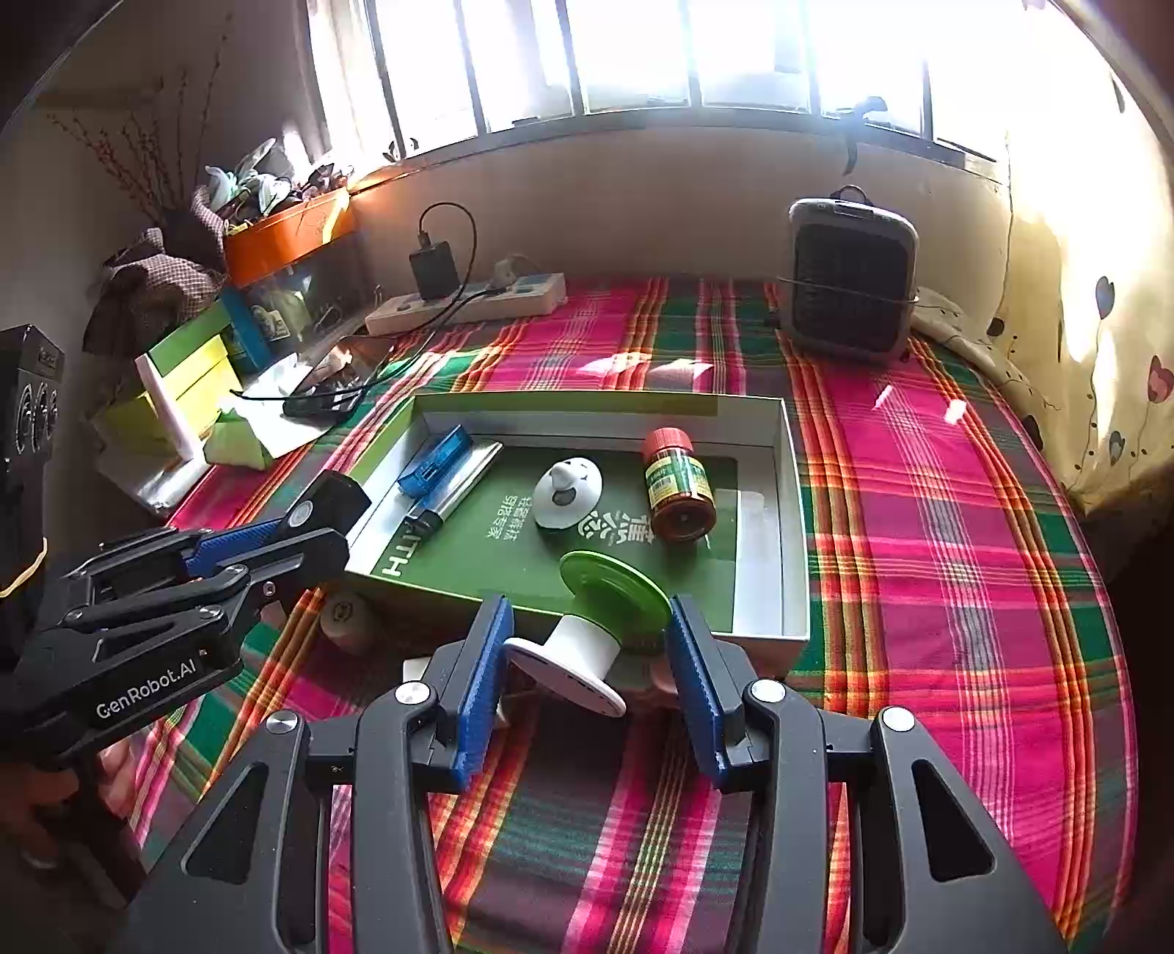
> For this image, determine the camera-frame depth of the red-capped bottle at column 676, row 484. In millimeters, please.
203 millimeters.
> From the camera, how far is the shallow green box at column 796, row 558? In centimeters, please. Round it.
Approximately 18 centimeters.
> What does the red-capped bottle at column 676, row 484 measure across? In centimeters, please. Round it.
Something like 3 centimeters.
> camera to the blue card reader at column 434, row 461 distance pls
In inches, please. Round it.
10 inches.
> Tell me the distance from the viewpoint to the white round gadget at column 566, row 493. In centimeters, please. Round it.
Roughly 23 centimeters from the viewpoint.
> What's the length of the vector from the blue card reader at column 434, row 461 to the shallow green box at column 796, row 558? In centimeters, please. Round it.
They're about 21 centimeters apart.
